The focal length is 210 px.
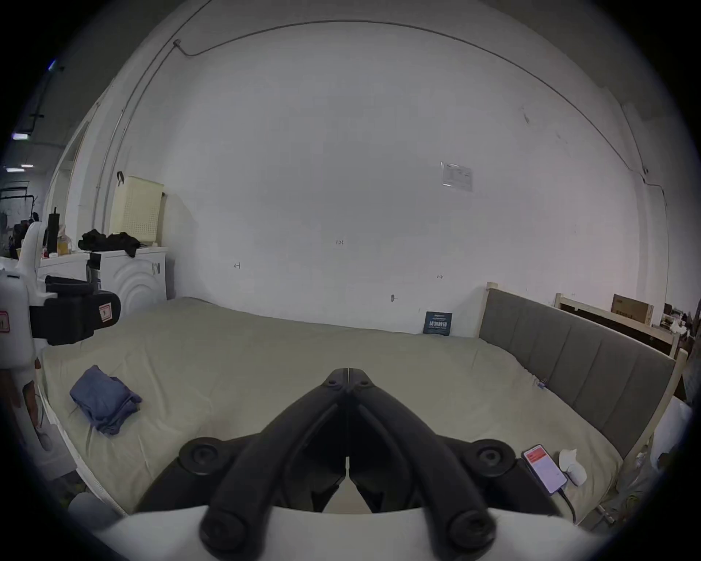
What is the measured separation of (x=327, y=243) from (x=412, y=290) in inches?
21.65

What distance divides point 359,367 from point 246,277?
0.89 metres

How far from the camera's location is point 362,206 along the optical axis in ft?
3.64

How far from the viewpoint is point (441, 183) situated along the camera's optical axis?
1073mm

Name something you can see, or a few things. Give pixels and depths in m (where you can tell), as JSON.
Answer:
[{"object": "short-sleeved shirt", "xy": [103, 398]}, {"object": "grey headboard", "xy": [592, 363]}, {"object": "bed", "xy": [265, 361], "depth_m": 0.659}]

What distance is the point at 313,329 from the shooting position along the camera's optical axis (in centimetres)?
101.9

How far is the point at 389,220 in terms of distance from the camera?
111.4cm

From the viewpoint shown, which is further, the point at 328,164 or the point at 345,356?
the point at 328,164

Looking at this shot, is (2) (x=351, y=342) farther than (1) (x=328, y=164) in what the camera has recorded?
No

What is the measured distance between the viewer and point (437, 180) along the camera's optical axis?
107.1cm

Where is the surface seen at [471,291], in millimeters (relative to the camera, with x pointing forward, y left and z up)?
(1147, -746, -66)

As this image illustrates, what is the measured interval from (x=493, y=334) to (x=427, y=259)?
56.3 cm

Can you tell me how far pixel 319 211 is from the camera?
1.12 meters

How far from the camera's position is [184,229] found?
1158 millimetres

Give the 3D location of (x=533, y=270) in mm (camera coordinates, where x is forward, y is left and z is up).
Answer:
(1110, -1315, 78)

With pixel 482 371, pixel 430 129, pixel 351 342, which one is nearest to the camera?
pixel 482 371

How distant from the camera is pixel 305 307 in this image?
118.9cm

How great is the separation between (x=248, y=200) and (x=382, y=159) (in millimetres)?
844
